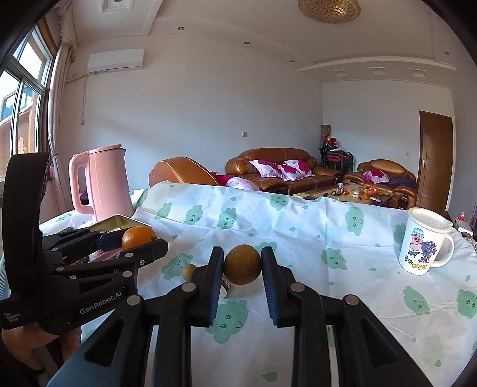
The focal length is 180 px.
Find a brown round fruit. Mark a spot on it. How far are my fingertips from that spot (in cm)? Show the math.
Where the fingertips would meet: pixel (242, 255), depth: about 12.9 cm
Brown round fruit: pixel (242, 263), depth: about 10.7 cm
Forward = object depth - fingertip depth = 10.7 - 12.9 = -2.2 cm
Right of the fingertips: about 0.0 cm
Down from the fingertips: about -0.1 cm
Total distance = sqrt(forward^2 + right^2 + down^2) = sqrt((-2.2)^2 + 0.0^2 + (-0.1)^2) = 2.2 cm
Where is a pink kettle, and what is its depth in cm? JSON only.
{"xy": [105, 168], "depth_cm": 37.4}
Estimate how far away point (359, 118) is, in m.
3.25
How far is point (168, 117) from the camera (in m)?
2.19
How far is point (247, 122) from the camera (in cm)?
290.8
